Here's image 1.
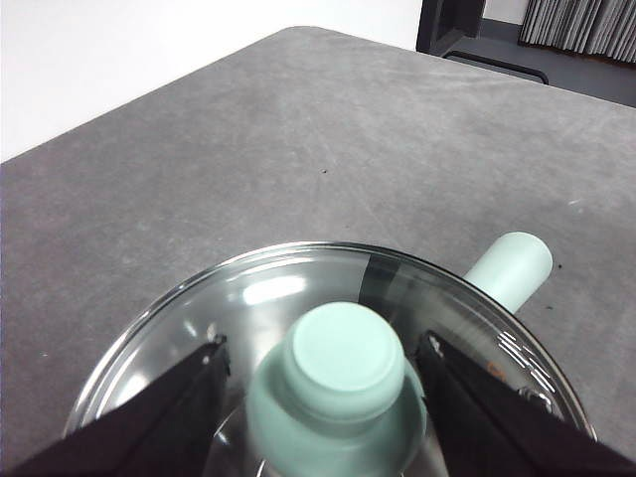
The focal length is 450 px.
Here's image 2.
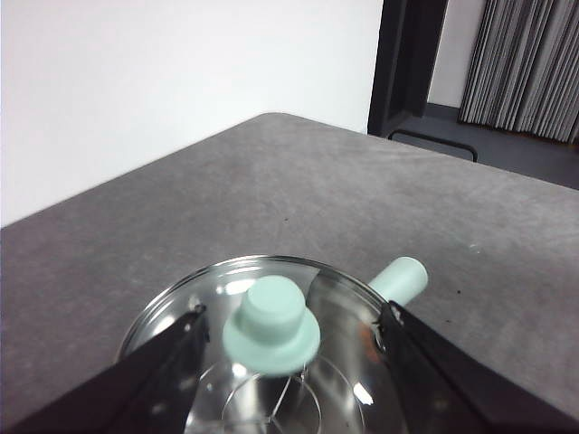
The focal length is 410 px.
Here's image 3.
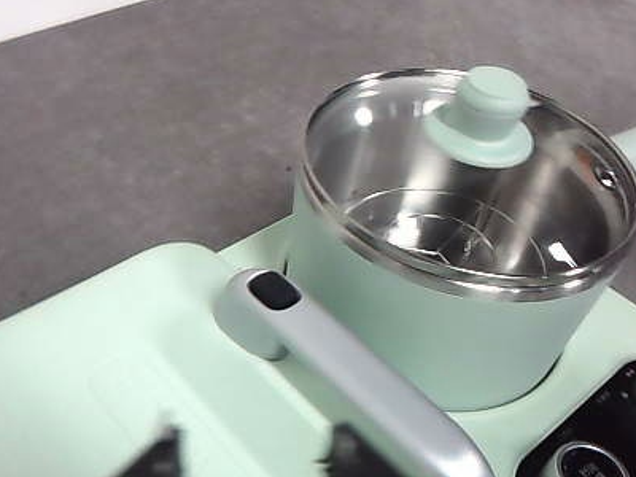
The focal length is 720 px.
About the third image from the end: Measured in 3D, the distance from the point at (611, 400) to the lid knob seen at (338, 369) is 288 mm.
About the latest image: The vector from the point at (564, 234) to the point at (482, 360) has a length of 97 mm.
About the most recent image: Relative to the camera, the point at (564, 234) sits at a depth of 382 mm.
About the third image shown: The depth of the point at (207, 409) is 293 mm.
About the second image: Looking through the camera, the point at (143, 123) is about 679 mm away.
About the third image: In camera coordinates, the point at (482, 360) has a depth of 322 mm.
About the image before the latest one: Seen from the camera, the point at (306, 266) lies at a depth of 286 mm.
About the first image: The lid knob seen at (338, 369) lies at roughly 104 mm from the camera.
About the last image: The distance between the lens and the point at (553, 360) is 368 mm.
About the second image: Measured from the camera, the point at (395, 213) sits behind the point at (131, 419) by 540 mm.
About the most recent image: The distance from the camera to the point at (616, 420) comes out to 357 mm.
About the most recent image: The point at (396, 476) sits 97 mm from the camera.
